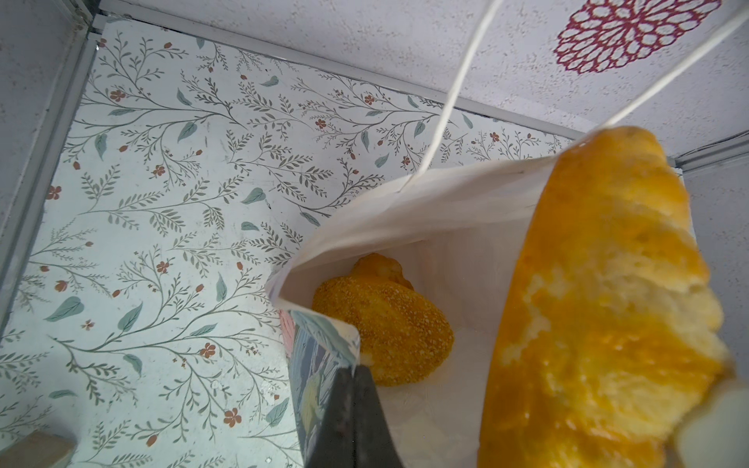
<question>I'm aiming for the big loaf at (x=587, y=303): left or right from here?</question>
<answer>Pretty sure it's right.</answer>
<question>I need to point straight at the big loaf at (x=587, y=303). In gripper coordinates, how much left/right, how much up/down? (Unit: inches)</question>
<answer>Go 3.2 in right and 1.0 in up.</answer>
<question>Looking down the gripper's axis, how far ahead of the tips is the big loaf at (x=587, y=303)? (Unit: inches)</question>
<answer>Roughly 0.3 in ahead of the tips.</answer>
